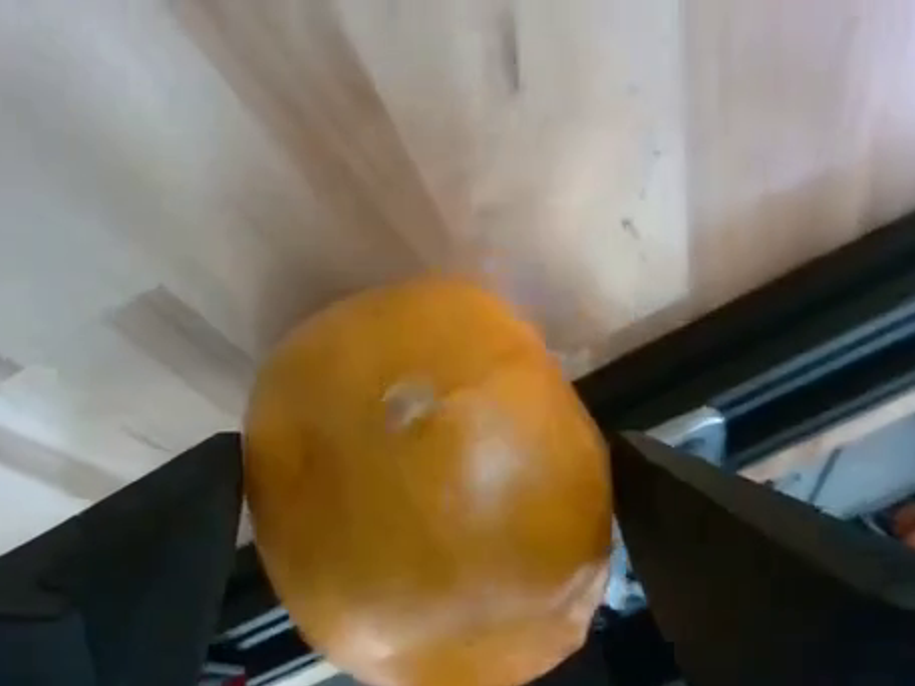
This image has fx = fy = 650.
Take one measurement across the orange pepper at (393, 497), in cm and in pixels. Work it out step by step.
Actual size ~ 5.4 cm
Edges: (256, 525), (608, 454)
Size in the image = sqrt((608 - 256)**2 + (525 - 454)**2) = 359 px
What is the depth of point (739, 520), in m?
0.078
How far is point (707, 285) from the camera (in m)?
0.166
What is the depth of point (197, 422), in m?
0.142
